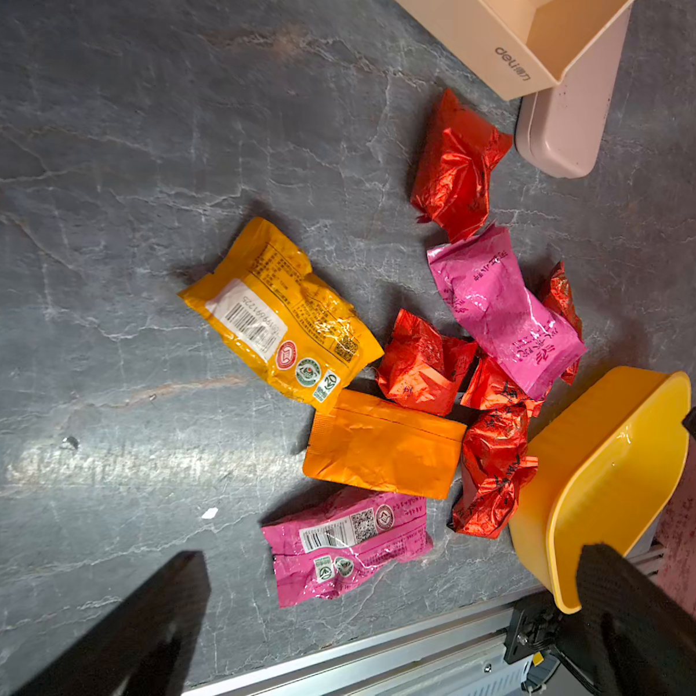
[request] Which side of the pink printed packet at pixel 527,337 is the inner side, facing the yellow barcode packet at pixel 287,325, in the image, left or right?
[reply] Left.
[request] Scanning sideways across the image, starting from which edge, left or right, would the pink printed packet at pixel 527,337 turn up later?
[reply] Left.
